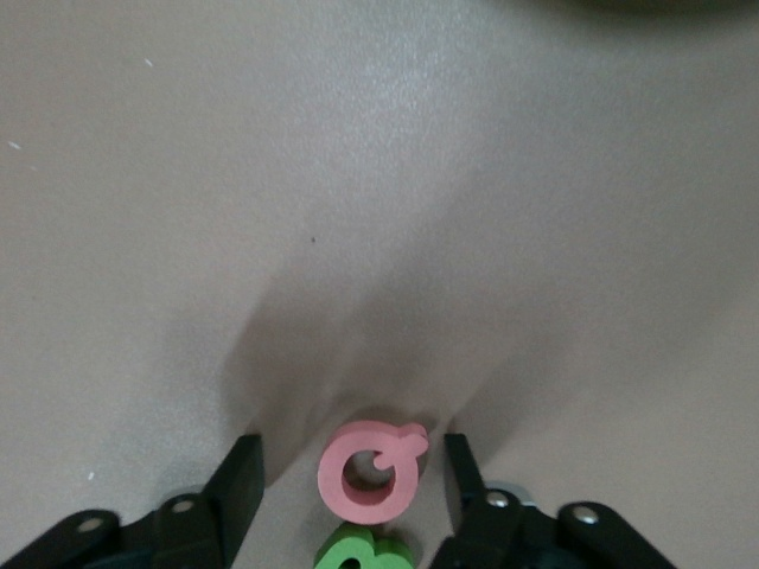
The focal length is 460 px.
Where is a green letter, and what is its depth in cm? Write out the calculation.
Position in the image: (362, 551)
Opposite edges: (323, 546), (406, 546)
Span in the image = 406 - 323 = 83 px
Real span ≈ 2.8 cm
Distance from the camera = focal length × real span / span in the image = 460 × 2.8 / 83 = 15.5 cm
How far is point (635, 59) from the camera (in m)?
0.140
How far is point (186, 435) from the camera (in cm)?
15.2
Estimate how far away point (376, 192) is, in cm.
14.4
